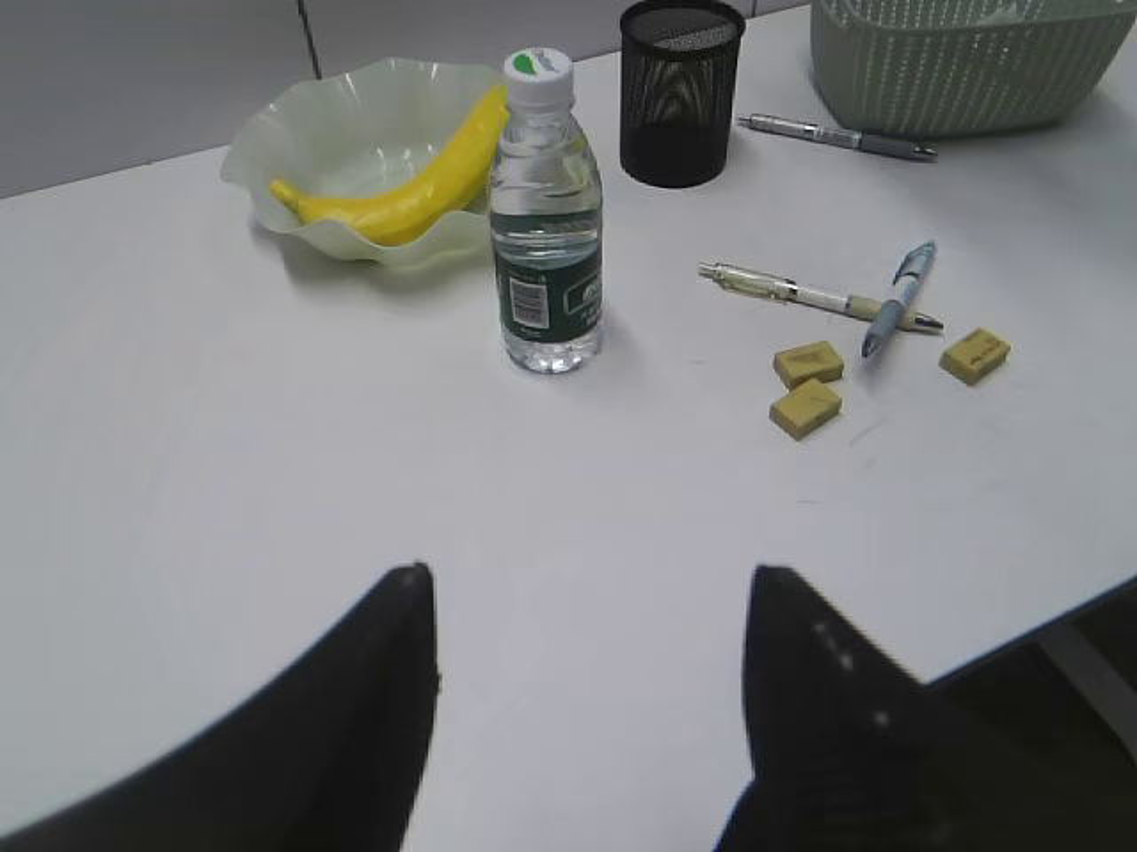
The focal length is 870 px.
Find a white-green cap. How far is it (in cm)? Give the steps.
Location: (539, 71)
Edge pixels: (507, 78), (572, 78)
Size in the image = 572 - 507 = 65 px
Actual size ~ 2.9 cm
Depth = focal length * actual size / size in the image = 870 * 2.9 / 65 = 38.8 cm
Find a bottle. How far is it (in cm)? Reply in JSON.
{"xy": [546, 199], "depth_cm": 41.4}
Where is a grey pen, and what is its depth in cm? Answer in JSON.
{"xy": [855, 141], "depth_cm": 64.1}
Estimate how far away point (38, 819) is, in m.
0.334
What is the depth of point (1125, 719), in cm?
95.8
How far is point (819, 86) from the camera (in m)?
0.683
